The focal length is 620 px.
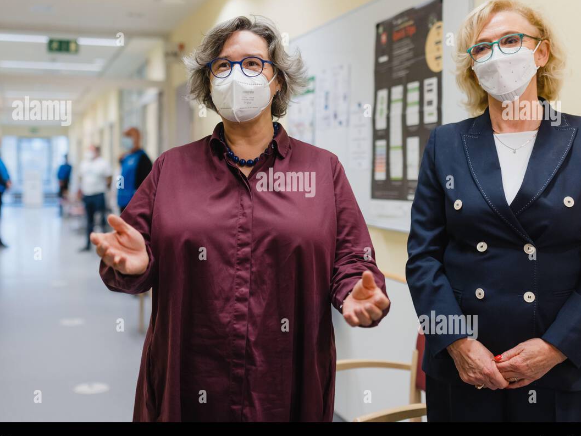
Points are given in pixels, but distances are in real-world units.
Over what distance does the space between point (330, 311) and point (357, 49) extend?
2.19m

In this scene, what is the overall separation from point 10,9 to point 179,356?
21.1ft

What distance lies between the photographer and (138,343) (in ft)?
16.0

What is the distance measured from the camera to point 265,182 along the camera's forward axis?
143cm

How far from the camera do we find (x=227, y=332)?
1.37 meters

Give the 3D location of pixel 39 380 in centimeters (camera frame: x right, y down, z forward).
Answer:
(-159, 103, 395)

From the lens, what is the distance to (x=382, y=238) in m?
3.12

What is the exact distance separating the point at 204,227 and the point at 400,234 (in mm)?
1740

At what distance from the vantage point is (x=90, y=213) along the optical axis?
962 centimetres

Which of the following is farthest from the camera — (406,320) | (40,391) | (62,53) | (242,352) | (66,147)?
(66,147)

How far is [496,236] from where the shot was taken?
1481mm

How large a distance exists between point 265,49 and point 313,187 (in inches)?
14.3

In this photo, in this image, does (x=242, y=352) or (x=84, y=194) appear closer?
(x=242, y=352)

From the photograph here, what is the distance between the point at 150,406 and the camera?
1448 millimetres

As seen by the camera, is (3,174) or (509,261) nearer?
(509,261)

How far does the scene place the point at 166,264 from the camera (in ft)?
4.48

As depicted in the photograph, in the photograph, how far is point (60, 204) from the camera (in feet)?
53.1

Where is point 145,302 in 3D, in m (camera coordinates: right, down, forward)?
(-1.51, 0.88, 6.48)

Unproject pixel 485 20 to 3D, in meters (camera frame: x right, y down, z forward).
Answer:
(0.50, -0.51, 1.60)

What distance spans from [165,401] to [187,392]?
0.16 feet

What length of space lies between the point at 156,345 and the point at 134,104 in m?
9.45

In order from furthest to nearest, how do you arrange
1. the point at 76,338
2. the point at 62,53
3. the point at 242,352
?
the point at 62,53
the point at 76,338
the point at 242,352

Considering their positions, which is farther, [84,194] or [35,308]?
[84,194]
